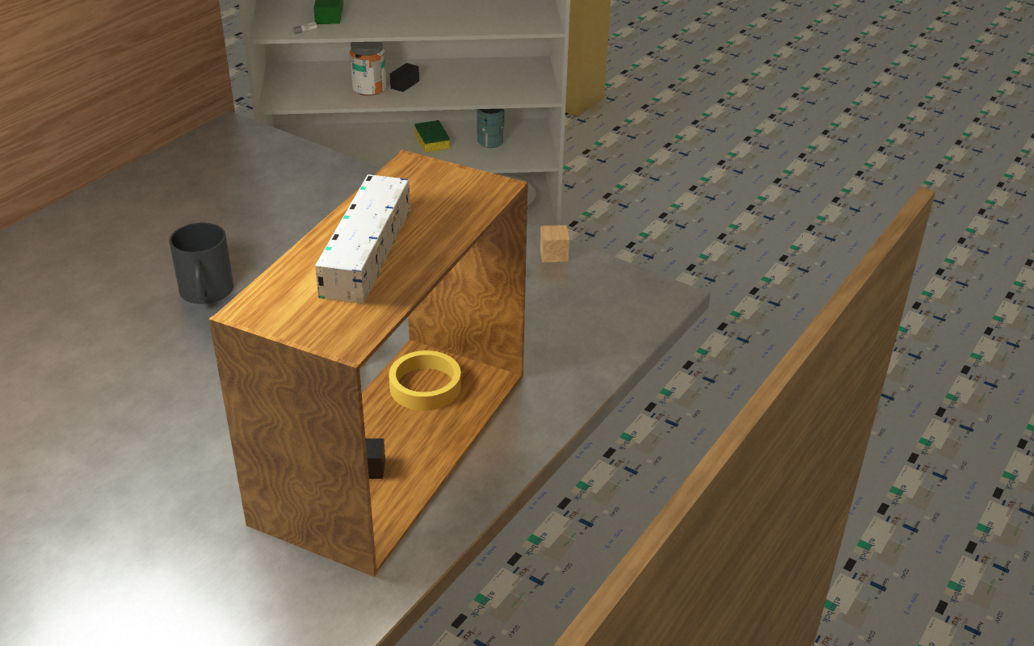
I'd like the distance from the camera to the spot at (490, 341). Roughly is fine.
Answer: approximately 157 cm
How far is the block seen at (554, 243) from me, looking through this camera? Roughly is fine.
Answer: approximately 179 cm
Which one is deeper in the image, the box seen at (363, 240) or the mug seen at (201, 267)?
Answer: the mug
